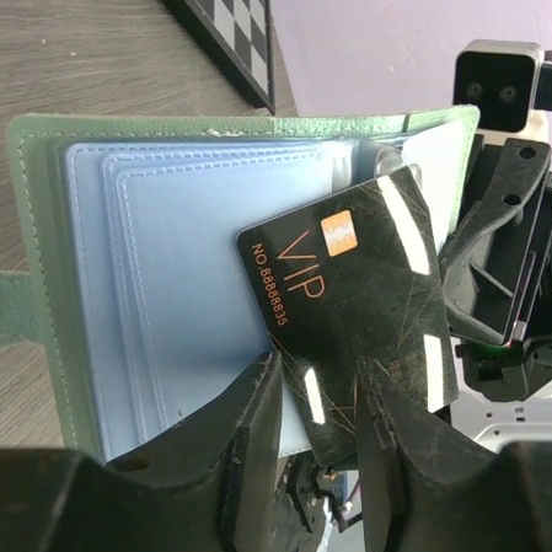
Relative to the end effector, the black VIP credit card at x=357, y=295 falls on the right.
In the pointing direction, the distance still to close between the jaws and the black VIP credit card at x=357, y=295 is 1.1 cm.
